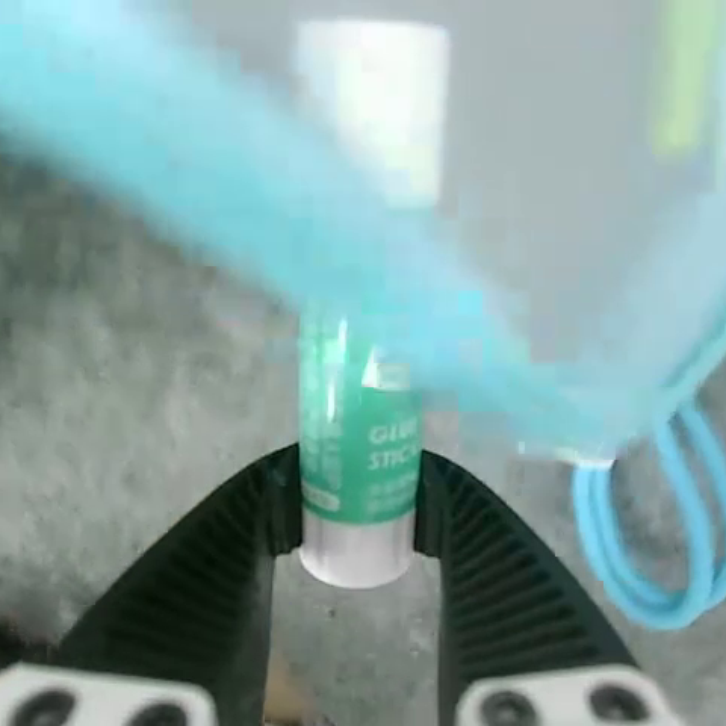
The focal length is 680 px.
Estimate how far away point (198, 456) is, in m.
0.205
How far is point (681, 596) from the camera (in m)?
0.222
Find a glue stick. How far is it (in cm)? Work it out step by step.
Location: (359, 484)
Edge pixels: (300, 446), (421, 446)
Apparent span = 421 - 300 = 121 px
Real span ~ 2.1 cm
Distance from the camera = focal length * real span / apparent span = 680 * 2.1 / 121 = 11.8 cm
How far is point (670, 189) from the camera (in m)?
0.169
